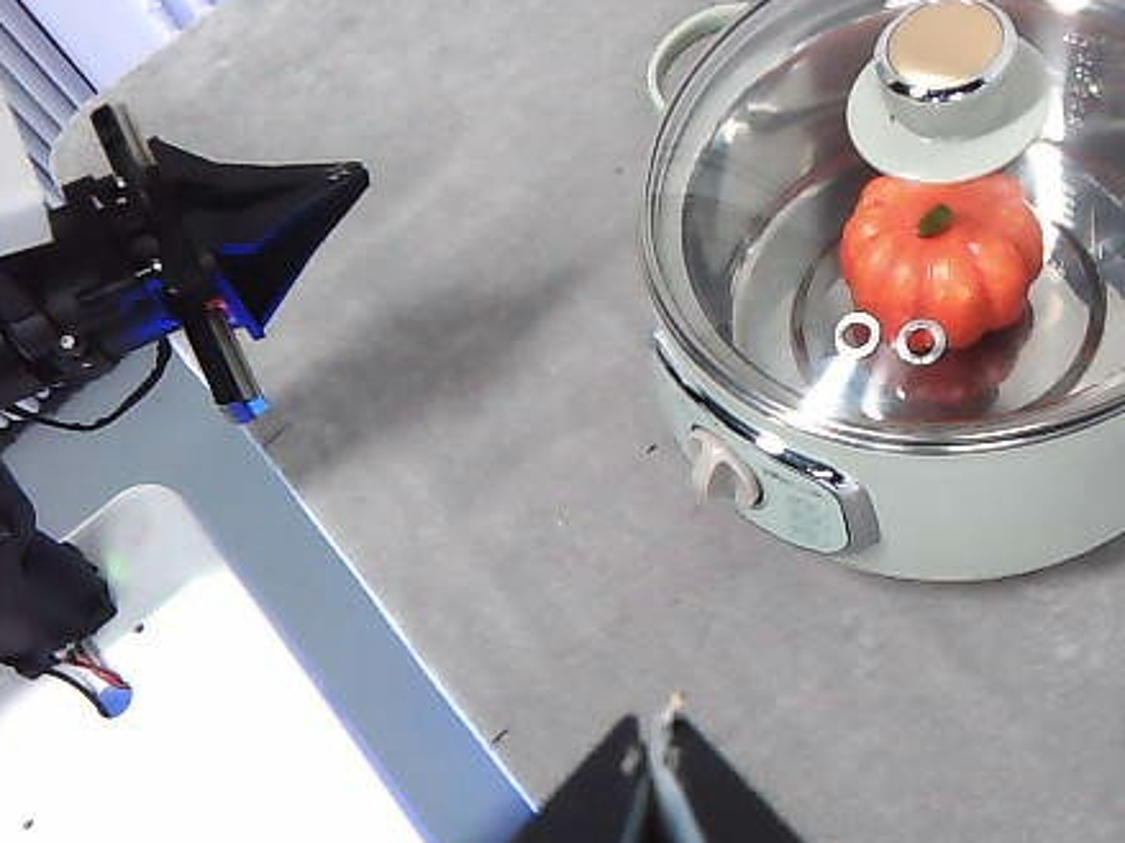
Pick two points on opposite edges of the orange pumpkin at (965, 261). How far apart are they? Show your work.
Real size ≈ 7.9 cm
Edges: (841, 267), (1041, 258)
Apparent size = sqrt((1041 - 841)^2 + (267 - 258)^2) = 200 px
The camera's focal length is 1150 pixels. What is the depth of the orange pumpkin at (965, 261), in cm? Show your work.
Depth = focal length * real size / apparent size = 1150 * 7.9 / 200 = 45.4 cm
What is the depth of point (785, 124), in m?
0.514
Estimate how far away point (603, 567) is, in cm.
54.9
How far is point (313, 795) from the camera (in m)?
0.529
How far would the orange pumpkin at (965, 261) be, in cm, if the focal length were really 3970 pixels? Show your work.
Depth = focal length * real size / apparent size = 3970 * 7.9 / 200 = 156.8 cm
